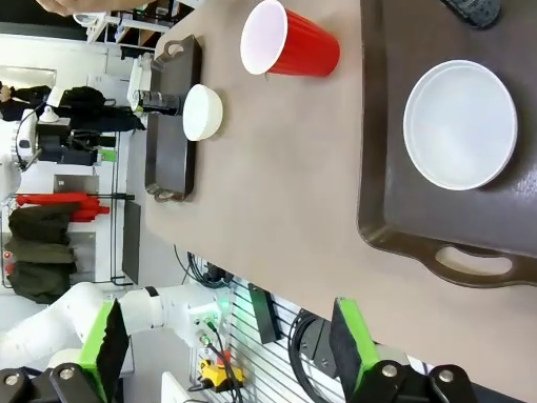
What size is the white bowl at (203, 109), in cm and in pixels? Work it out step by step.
Actual size ~ 10.4 cm
Opposite edges: (202, 85), (202, 139)
Apparent size = 139 - 85 = 54 px
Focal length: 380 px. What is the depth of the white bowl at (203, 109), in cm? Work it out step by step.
Distance from the camera = focal length * actual size / apparent size = 380 * 10.4 / 54 = 73.2 cm
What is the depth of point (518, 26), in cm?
25.1
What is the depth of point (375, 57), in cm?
40.0
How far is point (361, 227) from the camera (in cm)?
41.2
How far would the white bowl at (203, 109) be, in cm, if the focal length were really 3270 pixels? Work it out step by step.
Distance from the camera = focal length * actual size / apparent size = 3270 * 10.4 / 54 = 629.8 cm
